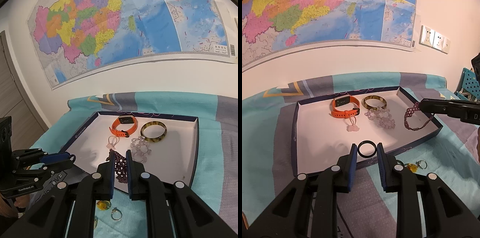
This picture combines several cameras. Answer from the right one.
**How far would I have to move to get from the small pink charm seen at column 353, row 128 to the surface at column 357, row 138 in a straight line?
a) 1.1 centimeters
b) 2.3 centimeters**
b

**Checking: how far is the small pink charm seen at column 353, row 128 from my camera right now?
a) 4.9 centimeters
b) 8.1 centimeters
c) 13.4 centimeters
d) 22.2 centimeters**
d

**distance from camera to the shallow dark-rimmed box lid seen at column 294, row 128?
a) 18.9 centimeters
b) 36.4 centimeters**
a

**From the camera, how far is the surface at column 294, row 65?
a) 47.0 centimeters
b) 26.4 centimeters**
b

**Find the real distance, not the image one, between the surface at column 397, row 130 and the shallow dark-rimmed box lid seen at column 294, row 128.
a) 9.7 centimeters
b) 21.0 centimeters**
b

**Distance of the surface at column 364, row 175 relative to the surface at column 372, row 185? In centimeters, please.**
2.1 centimeters

